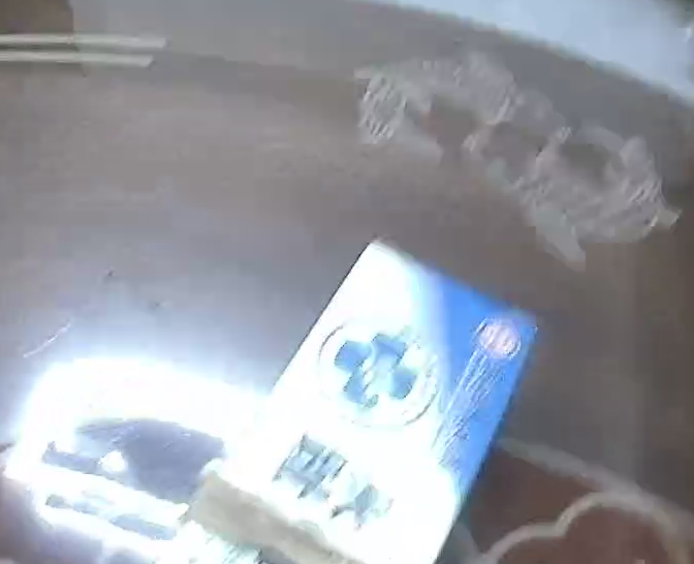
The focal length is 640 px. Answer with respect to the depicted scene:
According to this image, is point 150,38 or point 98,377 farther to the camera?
point 150,38

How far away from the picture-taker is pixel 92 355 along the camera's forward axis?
135 mm

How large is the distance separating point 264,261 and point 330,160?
0.142 ft

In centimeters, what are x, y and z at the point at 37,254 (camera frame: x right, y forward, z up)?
(-7.9, 15.1, 1.0)

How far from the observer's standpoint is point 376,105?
0.666ft

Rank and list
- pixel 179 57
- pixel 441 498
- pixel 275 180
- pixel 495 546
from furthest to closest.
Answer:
pixel 179 57 → pixel 275 180 → pixel 495 546 → pixel 441 498

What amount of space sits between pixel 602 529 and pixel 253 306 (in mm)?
95

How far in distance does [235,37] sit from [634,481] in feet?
0.632

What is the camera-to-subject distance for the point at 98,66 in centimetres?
20.6

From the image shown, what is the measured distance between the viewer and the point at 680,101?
0.810 ft

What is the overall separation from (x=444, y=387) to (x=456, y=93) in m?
0.138

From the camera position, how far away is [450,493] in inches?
3.79

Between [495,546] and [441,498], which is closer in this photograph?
[441,498]

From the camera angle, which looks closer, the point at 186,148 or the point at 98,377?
the point at 98,377

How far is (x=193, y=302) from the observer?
147 mm

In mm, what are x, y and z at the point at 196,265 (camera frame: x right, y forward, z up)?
(-37, 154, 4)

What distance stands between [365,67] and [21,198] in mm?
122

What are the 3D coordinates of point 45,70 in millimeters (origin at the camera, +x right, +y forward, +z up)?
(-103, 203, 81)

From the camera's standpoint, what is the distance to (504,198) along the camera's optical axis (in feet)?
0.603

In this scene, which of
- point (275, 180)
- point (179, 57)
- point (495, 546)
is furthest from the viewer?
point (179, 57)

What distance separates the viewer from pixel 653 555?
12.4 centimetres

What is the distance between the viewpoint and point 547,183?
0.192m
